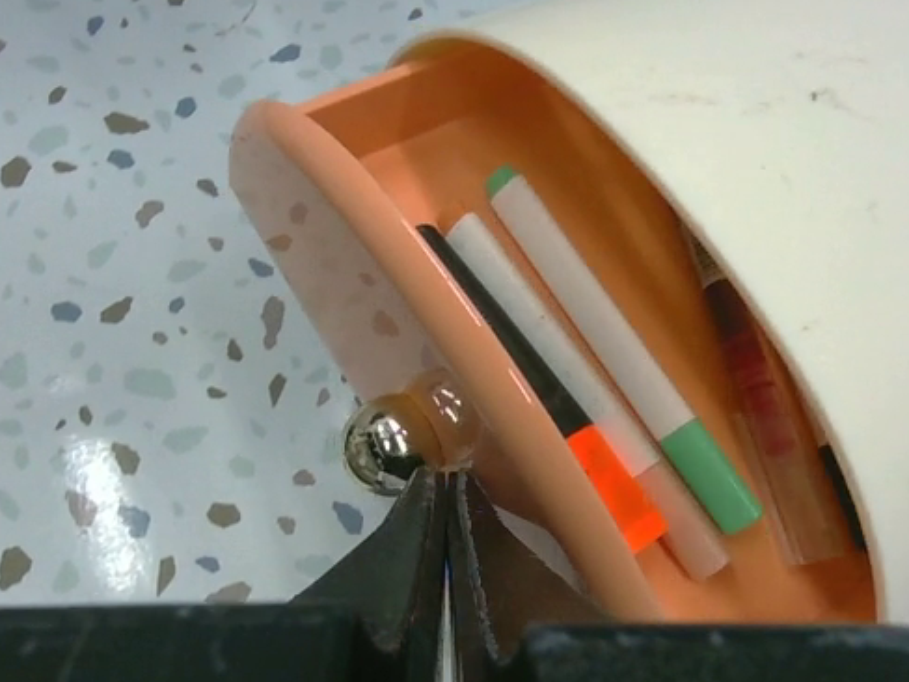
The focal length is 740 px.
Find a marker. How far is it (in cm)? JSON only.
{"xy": [701, 461], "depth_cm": 18.0}
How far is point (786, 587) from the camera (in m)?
0.178
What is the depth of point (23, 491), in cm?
35.1
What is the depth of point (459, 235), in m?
0.197
